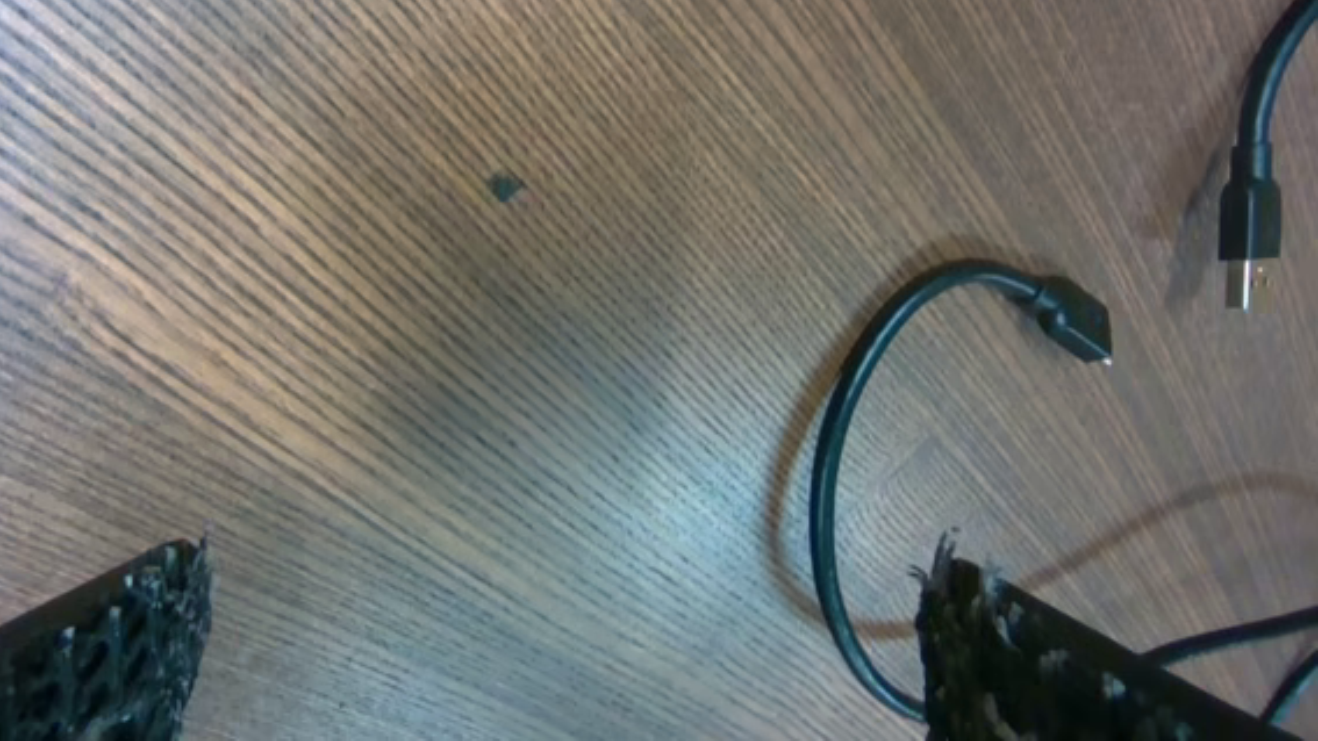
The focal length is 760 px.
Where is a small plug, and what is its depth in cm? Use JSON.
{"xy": [1072, 314], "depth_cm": 18.4}
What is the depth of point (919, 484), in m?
0.198
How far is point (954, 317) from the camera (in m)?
0.181
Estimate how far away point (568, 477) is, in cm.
15.8
